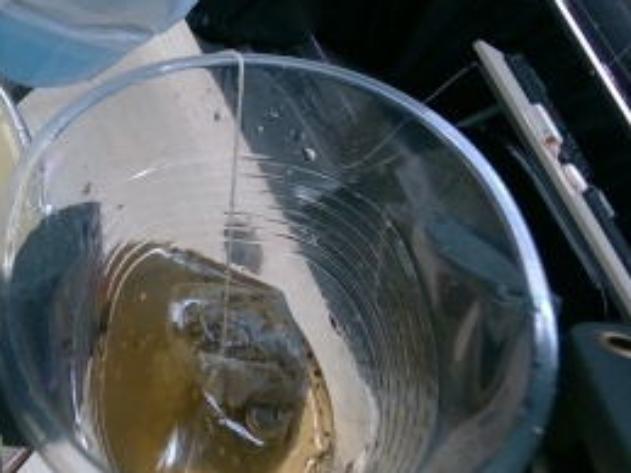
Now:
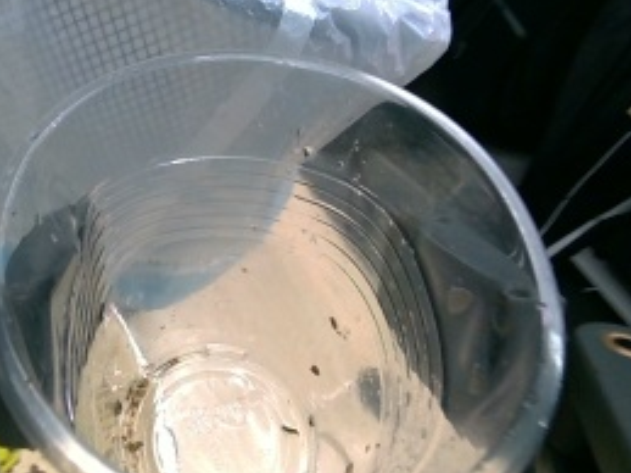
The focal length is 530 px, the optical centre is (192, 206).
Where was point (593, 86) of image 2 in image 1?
[447, 21]
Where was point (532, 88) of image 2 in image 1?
[398, 14]
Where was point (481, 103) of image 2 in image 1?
[352, 20]
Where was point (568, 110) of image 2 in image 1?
[423, 40]
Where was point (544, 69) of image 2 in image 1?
out of view
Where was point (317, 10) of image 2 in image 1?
out of view
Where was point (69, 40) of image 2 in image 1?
out of view
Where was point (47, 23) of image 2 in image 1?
out of view
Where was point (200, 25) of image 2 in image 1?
out of view
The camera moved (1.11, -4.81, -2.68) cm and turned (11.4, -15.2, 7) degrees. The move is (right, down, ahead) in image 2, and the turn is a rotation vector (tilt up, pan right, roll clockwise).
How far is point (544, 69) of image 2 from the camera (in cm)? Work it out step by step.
Same point in image 1: out of view, so can't triangulate
Depth ~ 189.2 cm
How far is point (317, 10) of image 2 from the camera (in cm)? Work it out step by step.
Same point in image 1: out of view, so can't triangulate
Depth ~ 12.8 cm
